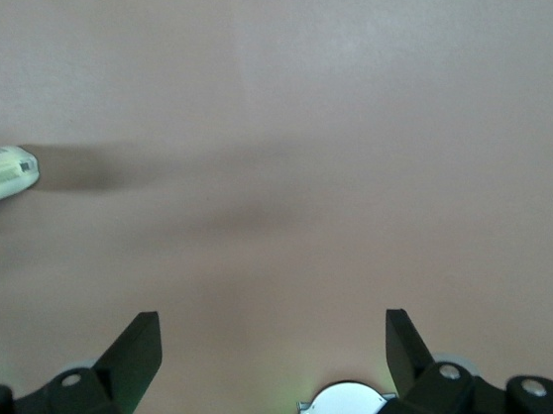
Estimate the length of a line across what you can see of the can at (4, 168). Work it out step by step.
Real size ≈ 7.3 cm
Endpoints: (0, 148), (11, 195)
Apparent size = sqrt((11 - 0)^2 + (195 - 148)^2) = 48 px
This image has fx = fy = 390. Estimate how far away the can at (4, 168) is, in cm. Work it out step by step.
Distance = focal length * real size / apparent size = 390 * 7.3 / 48 = 59.3 cm
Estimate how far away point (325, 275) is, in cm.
66.3
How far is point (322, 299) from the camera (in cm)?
67.4
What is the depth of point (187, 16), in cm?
56.5
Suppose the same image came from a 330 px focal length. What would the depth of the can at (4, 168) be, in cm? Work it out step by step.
Distance = focal length * real size / apparent size = 330 * 7.3 / 48 = 50.2 cm
